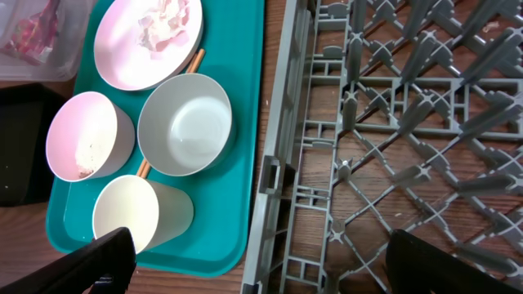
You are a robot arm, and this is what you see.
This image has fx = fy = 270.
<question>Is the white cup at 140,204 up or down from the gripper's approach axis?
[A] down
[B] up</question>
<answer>A</answer>
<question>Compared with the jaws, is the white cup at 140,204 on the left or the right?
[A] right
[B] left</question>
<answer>B</answer>
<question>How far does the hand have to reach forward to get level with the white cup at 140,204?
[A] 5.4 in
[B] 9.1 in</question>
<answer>A</answer>
